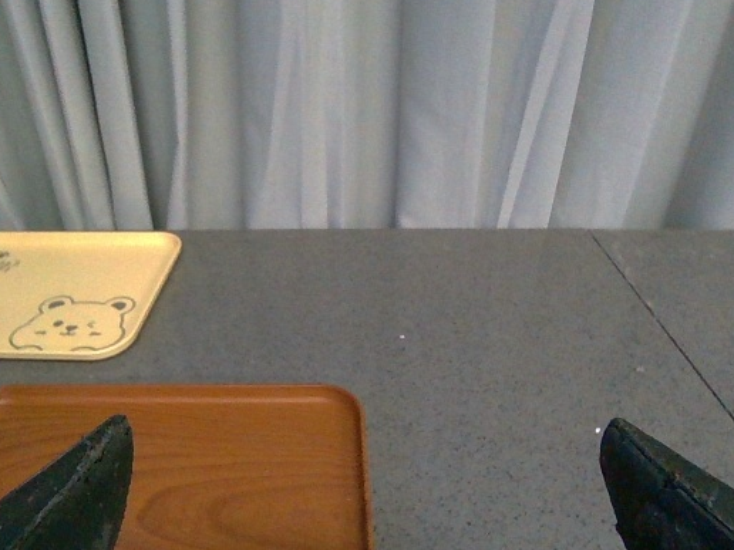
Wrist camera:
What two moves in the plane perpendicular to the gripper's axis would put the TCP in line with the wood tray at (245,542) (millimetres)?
left: 54, then down: 224

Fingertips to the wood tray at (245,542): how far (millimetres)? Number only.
274

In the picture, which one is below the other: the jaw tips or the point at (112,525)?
the point at (112,525)

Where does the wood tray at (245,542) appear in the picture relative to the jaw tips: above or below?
below

